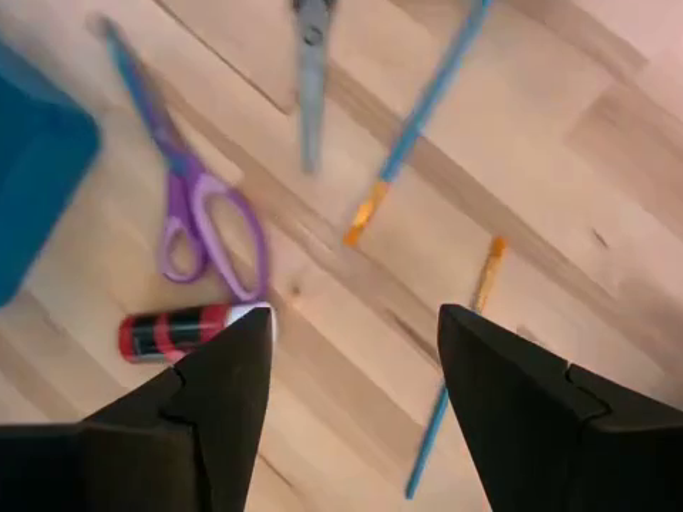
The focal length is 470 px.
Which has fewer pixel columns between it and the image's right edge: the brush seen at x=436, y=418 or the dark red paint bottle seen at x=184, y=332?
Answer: The brush
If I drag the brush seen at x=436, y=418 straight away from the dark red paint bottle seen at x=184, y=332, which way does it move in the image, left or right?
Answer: Right
